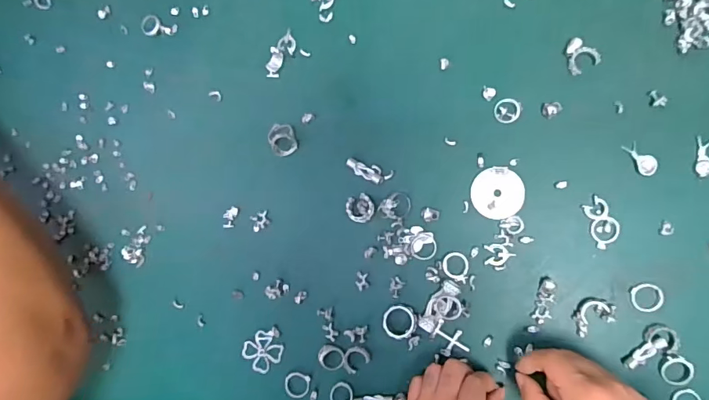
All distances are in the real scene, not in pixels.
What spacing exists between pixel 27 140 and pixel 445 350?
0.453 metres

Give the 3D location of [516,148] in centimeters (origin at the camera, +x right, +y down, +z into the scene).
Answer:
(13.5, -4.3, 37.0)

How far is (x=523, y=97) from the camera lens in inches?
14.52

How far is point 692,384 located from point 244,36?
18.67 inches

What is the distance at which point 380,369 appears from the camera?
0.380 metres

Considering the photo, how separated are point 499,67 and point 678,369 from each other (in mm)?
275

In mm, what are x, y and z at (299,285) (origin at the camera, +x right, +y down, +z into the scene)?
(-49, 76, 403)

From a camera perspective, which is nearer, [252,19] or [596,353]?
[596,353]

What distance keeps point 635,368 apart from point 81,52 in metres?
0.574

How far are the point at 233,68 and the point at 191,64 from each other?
0.043 metres

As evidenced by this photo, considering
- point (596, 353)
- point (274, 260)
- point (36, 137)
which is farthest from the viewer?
point (36, 137)

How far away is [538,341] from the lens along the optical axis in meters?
0.359

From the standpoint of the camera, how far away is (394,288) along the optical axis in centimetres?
38.3

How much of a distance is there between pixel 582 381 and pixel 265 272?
266 millimetres

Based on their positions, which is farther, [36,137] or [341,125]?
[36,137]

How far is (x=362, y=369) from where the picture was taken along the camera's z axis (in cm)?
38.4

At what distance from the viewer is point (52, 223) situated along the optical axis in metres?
0.448

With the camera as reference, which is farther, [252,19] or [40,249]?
[252,19]

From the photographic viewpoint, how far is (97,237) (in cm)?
44.2

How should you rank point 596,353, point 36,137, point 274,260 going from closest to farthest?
point 596,353, point 274,260, point 36,137

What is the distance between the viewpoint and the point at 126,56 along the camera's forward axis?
444 millimetres

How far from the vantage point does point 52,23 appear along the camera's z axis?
1.509 feet

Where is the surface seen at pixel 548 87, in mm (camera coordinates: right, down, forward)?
(160, -93, 365)
